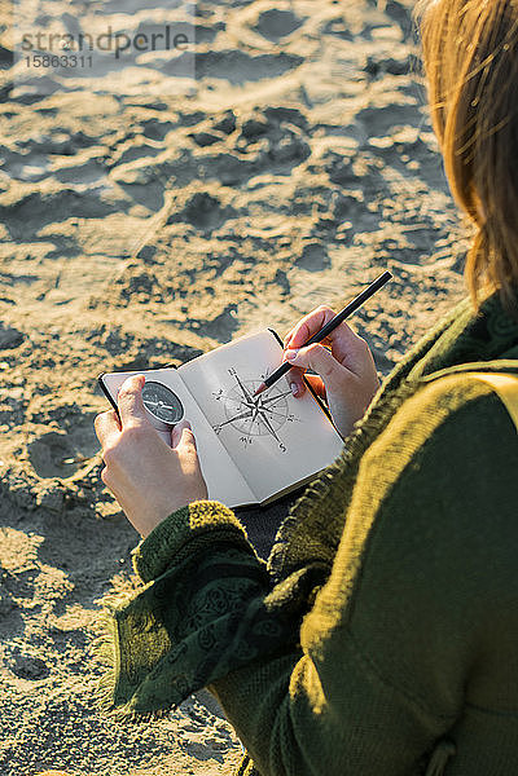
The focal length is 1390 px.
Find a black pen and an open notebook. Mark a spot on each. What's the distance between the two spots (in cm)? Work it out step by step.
Black pen: at (328, 327), depth ≈ 110.6 cm
Open notebook: at (240, 420), depth ≈ 110.8 cm
Difference in the image plane ≈ 10.2 cm
Depth difference = 110.8 - 110.6 = 0.2 cm
Straight-line distance = √(difference in the image plane² + depth difference²) = √(10.2² + 0.2²) = 10.2 cm
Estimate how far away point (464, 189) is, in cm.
76.5
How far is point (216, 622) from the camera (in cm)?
82.5
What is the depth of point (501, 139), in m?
0.725
